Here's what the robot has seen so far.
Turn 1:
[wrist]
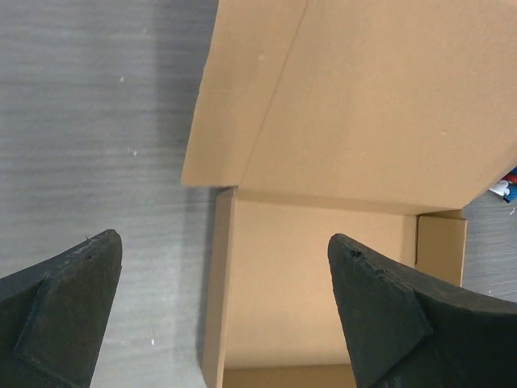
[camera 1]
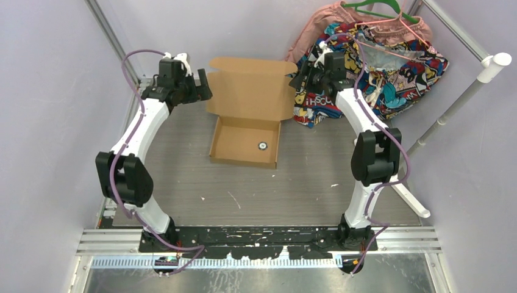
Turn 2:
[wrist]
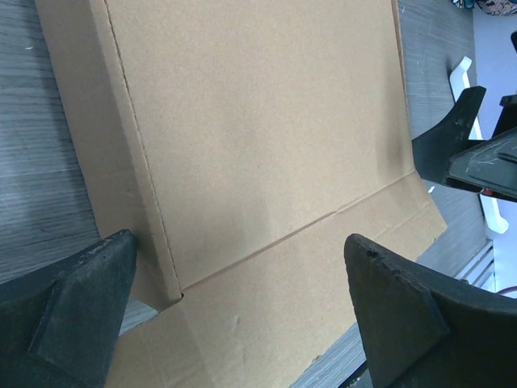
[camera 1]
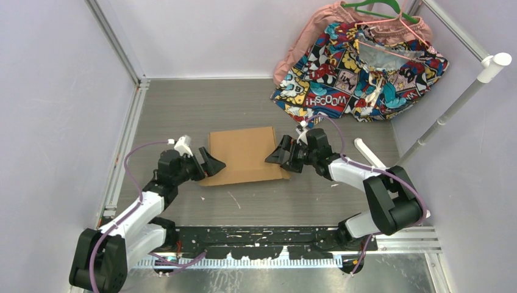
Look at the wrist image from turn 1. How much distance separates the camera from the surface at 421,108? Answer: Roughly 11.0 inches.
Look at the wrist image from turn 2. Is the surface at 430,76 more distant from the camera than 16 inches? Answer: yes
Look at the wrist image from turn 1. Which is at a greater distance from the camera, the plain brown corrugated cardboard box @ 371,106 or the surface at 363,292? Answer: Farther: the plain brown corrugated cardboard box @ 371,106
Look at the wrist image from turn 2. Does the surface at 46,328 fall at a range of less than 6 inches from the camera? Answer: yes
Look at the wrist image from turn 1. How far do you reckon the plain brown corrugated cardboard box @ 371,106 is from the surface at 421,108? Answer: Somewhere around 1.7 inches.
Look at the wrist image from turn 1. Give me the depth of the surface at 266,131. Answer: It's 10.3 inches away.
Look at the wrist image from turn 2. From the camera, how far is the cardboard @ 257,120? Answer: It's roughly 7.1 inches from the lens.
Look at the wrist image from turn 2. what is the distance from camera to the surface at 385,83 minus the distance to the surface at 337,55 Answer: Around 1.8 inches deeper.
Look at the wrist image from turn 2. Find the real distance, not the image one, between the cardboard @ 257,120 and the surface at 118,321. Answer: The distance is about 4.4 inches.
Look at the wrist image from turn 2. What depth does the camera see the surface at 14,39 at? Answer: Its depth is about 6.1 inches.
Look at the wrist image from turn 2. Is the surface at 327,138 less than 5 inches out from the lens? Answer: no
